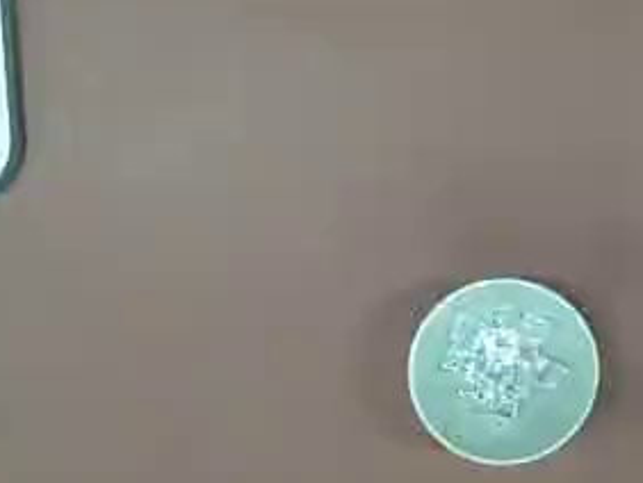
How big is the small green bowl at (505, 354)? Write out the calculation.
Real size: about 12.4 cm
Edges: (409, 372), (598, 372)
Size in the image = 598 - 409 = 189 px
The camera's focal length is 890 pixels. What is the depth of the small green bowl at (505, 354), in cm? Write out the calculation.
Distance from the camera = focal length * real size / size in the image = 890 * 12.4 / 189 = 58.4 cm
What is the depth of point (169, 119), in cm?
58.5
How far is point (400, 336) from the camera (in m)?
0.61
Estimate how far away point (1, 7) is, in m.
0.57
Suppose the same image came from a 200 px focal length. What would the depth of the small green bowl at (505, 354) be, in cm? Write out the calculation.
Distance from the camera = focal length * real size / size in the image = 200 * 12.4 / 189 = 13.1 cm
